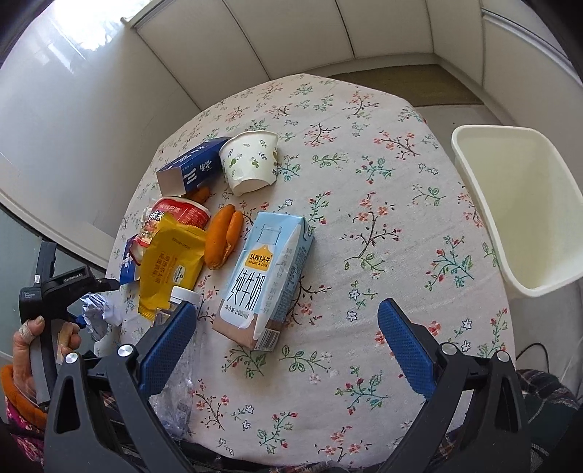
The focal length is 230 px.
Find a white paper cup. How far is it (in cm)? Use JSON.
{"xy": [247, 156], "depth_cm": 25.8}
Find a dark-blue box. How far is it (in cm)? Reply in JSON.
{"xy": [183, 174], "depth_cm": 24.9}
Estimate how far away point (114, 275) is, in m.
0.34
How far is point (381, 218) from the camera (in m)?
0.20
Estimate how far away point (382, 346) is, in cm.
15.0
